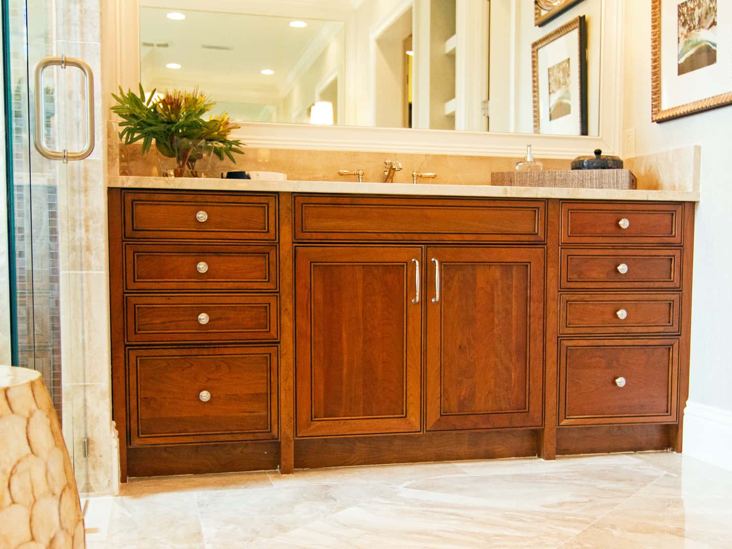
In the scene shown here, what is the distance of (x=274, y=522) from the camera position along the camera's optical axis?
71.2 inches

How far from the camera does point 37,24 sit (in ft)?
5.19

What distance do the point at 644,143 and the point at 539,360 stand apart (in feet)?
3.43

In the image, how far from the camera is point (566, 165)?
2.91m

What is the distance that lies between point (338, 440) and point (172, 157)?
3.46 ft

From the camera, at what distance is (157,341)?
211 centimetres

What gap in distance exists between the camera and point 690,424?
2.46m

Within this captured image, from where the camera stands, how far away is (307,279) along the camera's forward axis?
2.20m

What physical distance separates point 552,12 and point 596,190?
94cm

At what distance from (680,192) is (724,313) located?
0.43 metres

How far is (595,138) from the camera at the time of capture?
9.58 feet

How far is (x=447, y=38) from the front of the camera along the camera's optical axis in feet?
9.03

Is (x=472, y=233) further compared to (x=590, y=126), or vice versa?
(x=590, y=126)

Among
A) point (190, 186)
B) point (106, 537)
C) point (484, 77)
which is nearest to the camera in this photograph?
point (106, 537)

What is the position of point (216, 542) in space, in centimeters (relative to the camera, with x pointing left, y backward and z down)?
(34, -168, 62)

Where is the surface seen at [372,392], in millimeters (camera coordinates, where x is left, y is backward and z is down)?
(-22, -2254, 366)

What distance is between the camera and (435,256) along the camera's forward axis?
89.7 inches

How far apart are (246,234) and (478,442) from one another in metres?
1.02

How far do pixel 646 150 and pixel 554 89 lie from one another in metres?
0.43

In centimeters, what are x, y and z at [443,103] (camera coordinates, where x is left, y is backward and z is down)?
(-30, -277, -66)

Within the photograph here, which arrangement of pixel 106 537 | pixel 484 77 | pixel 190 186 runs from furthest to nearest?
pixel 484 77
pixel 190 186
pixel 106 537

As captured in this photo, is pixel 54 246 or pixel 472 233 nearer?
pixel 54 246

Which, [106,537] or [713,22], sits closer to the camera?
[106,537]
